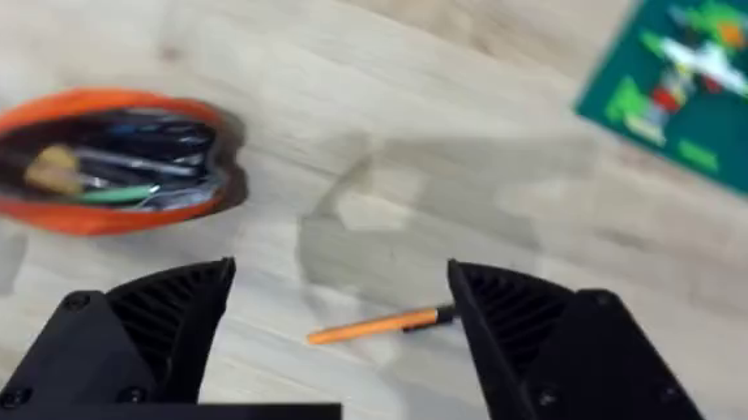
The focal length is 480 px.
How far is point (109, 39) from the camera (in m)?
0.396
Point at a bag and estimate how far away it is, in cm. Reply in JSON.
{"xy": [88, 163], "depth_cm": 37.5}
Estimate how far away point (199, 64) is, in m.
0.395
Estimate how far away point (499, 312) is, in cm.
14.8
